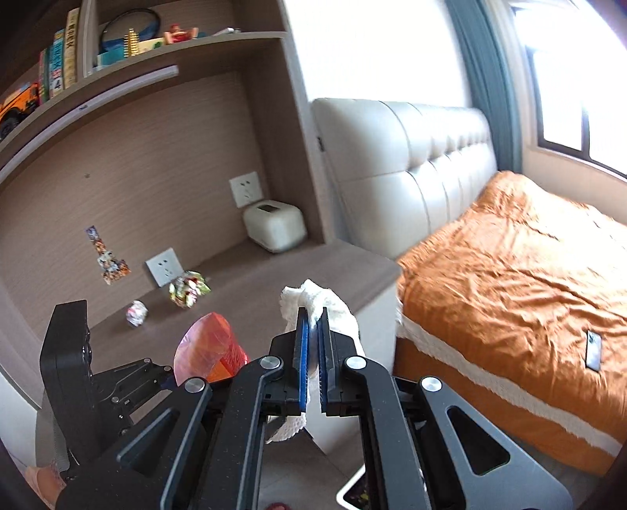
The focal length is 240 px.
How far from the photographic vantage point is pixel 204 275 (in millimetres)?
574

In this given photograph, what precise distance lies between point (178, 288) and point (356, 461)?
2.969 feet

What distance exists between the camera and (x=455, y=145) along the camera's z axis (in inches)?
38.69

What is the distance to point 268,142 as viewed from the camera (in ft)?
1.859

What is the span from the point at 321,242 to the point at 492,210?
111.6 centimetres

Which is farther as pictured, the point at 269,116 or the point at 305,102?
the point at 269,116

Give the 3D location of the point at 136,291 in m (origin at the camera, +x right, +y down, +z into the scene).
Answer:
(-0.487, 0.091, 0.530)

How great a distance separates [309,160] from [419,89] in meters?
1.014

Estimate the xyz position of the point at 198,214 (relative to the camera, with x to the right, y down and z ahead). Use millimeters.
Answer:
(-304, -116, 586)

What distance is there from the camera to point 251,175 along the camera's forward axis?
636 millimetres

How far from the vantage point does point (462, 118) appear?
1038mm

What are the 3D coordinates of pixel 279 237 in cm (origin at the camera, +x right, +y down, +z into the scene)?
(-7.8, -4.7, 56.4)

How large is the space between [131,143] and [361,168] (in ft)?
2.111

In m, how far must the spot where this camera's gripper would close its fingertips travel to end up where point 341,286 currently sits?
0.312

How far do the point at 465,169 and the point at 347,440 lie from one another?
1.396m

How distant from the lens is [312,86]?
2.057ft

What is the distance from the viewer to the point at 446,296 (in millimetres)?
678

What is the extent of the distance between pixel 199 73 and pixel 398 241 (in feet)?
2.559

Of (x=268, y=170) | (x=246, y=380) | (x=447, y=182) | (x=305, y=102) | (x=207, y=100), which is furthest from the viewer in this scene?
(x=447, y=182)

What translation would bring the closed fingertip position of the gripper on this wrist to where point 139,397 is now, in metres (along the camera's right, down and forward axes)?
(-0.144, 0.079, 0.006)

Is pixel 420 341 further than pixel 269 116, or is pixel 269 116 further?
pixel 420 341

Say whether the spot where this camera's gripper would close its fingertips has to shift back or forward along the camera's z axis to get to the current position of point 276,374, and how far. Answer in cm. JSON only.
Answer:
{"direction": "back", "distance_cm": 5.8}

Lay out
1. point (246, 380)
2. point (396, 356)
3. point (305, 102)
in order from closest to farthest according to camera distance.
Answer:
point (246, 380) → point (305, 102) → point (396, 356)

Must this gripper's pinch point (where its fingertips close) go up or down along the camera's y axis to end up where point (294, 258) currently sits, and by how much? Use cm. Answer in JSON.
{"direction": "up", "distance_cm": 3.6}

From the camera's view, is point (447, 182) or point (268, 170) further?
point (447, 182)

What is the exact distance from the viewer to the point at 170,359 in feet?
1.126

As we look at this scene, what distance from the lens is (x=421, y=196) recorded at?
31.62 inches
